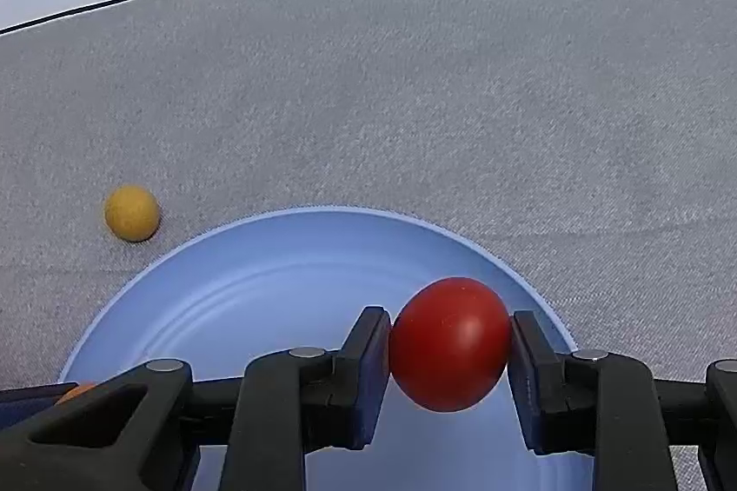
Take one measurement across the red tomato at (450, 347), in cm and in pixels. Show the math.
Actual size ≈ 3.0 cm
Endpoints: (450, 278), (450, 411)
Size in the image = 411 − 278 = 133 px
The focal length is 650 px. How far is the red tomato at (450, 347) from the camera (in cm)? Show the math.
Depth = focal length × actual size ÷ size in the image = 650 × 3.0 ÷ 133 = 14.7 cm
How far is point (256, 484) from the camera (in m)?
0.059
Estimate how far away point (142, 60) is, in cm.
36.4
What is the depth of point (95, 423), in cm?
7.4
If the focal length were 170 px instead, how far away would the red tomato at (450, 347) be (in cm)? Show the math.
Depth = focal length × actual size ÷ size in the image = 170 × 3.0 ÷ 133 = 3.8 cm
